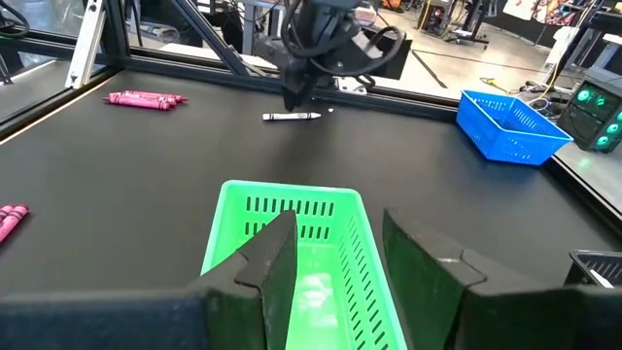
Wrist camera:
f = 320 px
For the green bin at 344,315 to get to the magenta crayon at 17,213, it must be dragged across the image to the left.
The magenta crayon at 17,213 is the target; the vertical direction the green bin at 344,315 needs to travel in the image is up.
